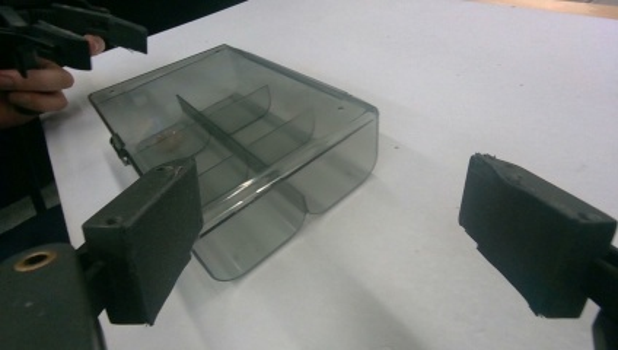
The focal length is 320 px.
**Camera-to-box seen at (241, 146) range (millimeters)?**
Approx. 212mm

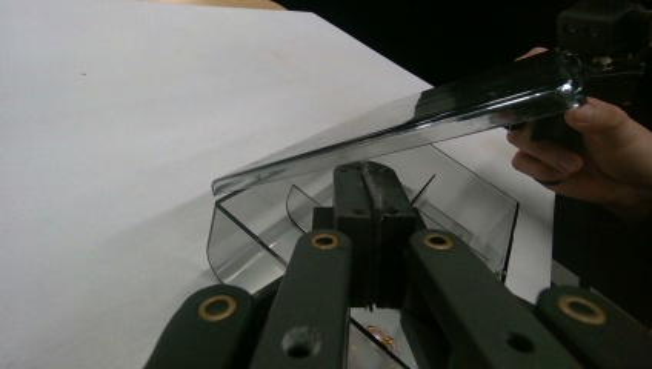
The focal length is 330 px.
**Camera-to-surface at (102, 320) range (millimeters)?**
Approx. 131mm

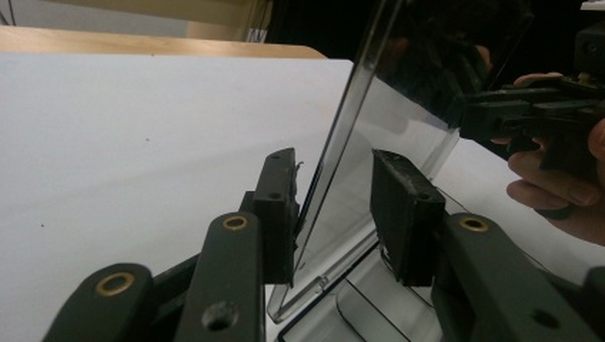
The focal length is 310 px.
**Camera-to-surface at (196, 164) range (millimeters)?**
Approx. 234mm

